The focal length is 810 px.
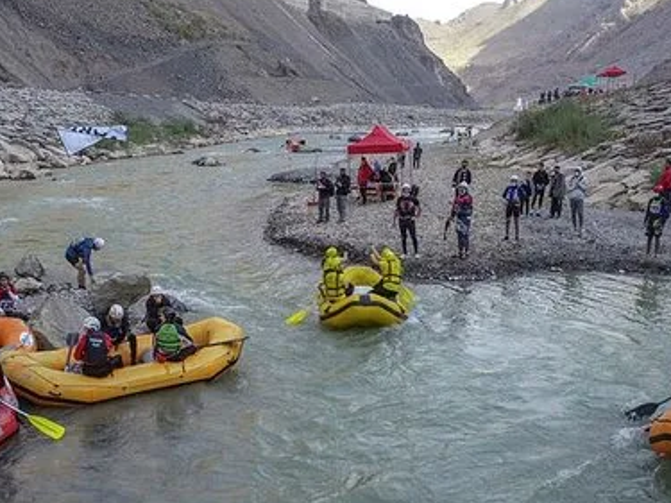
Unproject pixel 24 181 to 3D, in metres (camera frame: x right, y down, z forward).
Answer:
(-12.04, -2.70, 30.86)

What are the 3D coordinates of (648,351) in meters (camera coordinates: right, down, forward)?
(4.51, 1.45, 12.03)

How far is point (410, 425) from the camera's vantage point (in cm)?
986

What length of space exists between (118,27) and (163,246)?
48.6 meters

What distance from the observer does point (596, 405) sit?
10249 millimetres

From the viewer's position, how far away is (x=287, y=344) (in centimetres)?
1266

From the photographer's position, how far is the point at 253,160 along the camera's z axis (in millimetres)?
39598

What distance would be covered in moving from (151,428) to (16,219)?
15.0 m

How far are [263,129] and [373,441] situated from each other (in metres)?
49.9

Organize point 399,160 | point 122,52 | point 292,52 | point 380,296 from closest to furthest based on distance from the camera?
point 380,296
point 399,160
point 122,52
point 292,52

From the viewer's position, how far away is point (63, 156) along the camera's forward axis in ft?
121

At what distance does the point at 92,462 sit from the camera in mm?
8912

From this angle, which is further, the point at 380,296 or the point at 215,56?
the point at 215,56

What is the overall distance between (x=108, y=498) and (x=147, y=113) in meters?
41.5

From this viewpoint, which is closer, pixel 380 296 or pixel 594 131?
pixel 380 296

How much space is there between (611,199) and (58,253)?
14.5 m

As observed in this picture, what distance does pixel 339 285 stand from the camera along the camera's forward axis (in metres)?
13.1

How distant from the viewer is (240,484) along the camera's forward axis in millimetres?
8514

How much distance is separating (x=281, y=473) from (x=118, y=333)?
369 centimetres

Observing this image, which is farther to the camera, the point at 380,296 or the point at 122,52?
the point at 122,52

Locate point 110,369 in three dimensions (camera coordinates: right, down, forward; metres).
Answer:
(-2.95, 1.55, 10.48)

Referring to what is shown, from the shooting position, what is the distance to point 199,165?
36333mm

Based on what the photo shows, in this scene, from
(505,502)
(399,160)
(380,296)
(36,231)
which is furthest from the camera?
(399,160)
